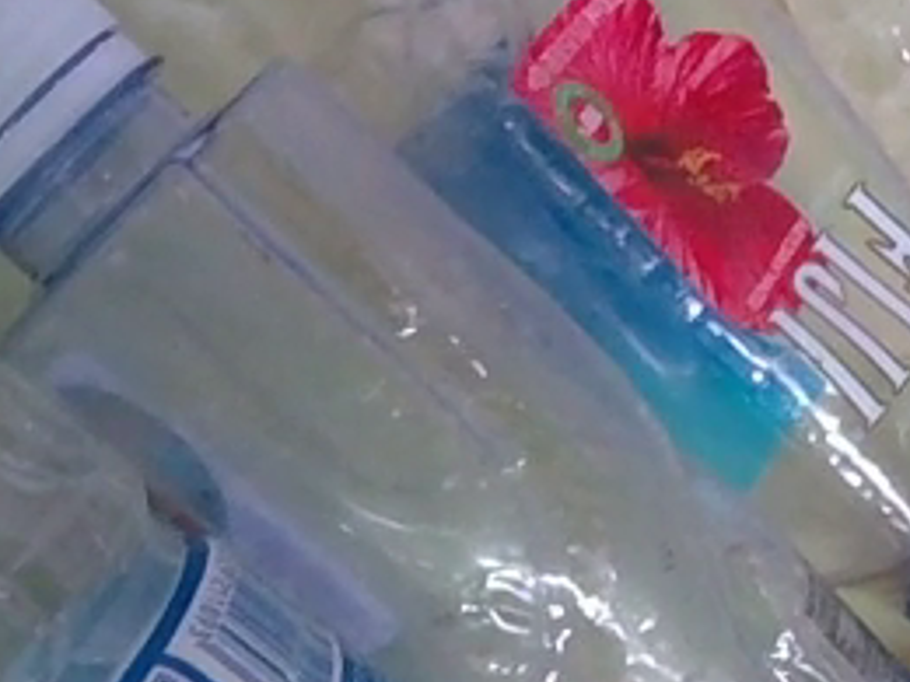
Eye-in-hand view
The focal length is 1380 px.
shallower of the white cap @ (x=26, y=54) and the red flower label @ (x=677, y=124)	the white cap
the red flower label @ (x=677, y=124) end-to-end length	51 millimetres
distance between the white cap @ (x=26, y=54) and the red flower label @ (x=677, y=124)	90 millimetres
